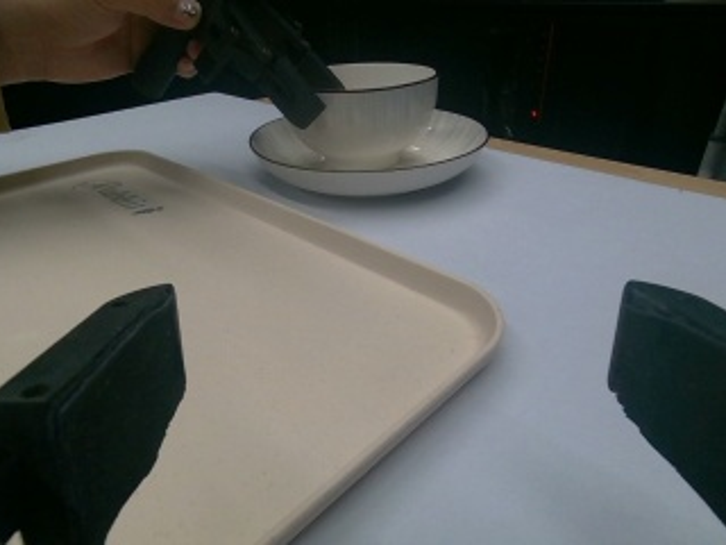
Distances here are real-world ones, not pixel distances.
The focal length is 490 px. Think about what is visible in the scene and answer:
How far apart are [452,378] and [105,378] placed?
0.126 m

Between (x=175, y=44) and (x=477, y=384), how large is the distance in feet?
0.931

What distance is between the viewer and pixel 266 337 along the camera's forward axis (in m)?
0.211

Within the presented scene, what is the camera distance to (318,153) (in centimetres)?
35.6

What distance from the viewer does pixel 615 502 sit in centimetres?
14.4

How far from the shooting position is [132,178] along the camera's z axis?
38.4 centimetres

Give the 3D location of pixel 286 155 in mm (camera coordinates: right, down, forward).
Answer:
(-60, -92, 388)

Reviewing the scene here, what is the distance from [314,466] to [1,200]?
0.332 metres

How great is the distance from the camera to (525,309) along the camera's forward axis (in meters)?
0.228

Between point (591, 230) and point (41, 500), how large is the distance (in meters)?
0.301

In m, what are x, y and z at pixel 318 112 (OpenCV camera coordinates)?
(-0.029, -0.104, 0.320)

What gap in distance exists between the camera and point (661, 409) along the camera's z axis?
0.276ft

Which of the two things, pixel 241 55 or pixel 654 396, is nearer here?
pixel 654 396

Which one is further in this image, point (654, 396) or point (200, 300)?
point (200, 300)

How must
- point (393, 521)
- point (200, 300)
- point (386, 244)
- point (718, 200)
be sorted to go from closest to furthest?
point (393, 521) → point (200, 300) → point (386, 244) → point (718, 200)

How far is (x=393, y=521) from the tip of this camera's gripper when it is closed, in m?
0.071

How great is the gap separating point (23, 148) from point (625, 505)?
53.8 centimetres

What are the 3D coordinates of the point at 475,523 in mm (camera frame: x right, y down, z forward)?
(32, 71, 140)

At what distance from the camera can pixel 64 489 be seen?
0.196 feet

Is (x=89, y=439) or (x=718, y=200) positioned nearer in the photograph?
(x=89, y=439)

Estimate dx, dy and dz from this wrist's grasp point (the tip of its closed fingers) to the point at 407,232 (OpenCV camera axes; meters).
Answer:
(0.020, -0.030, 0.186)

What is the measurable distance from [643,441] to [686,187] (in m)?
0.317

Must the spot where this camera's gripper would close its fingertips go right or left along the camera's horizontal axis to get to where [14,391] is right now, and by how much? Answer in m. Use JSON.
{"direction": "left", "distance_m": 0.049}

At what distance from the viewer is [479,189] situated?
1.165ft

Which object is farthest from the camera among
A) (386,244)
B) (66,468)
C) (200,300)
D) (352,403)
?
(386,244)

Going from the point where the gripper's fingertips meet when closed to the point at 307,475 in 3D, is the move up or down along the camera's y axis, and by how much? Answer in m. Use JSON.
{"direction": "down", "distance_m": 0.057}

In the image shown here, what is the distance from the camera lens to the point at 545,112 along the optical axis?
3.409 ft
